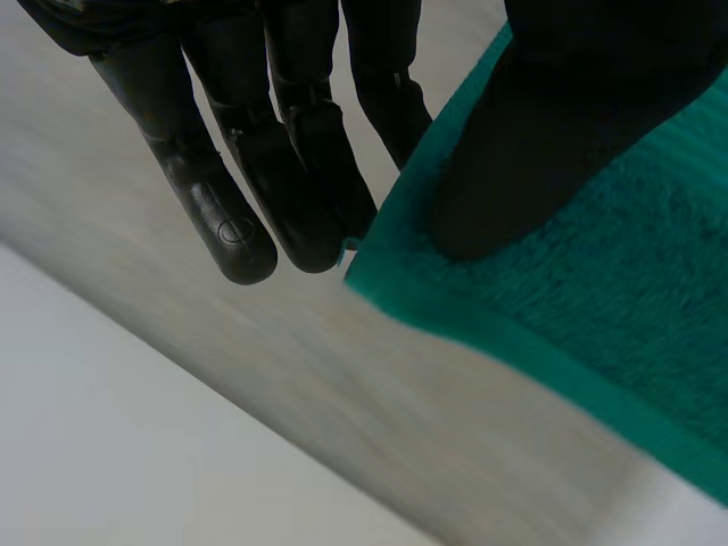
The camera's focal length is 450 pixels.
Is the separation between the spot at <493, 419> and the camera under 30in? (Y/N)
Y
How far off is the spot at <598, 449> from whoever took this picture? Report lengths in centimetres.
54cm
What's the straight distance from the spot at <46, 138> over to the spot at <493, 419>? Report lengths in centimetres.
72cm
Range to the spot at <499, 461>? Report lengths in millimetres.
552mm
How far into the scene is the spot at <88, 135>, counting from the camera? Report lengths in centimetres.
62cm
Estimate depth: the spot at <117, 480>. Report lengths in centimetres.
60cm
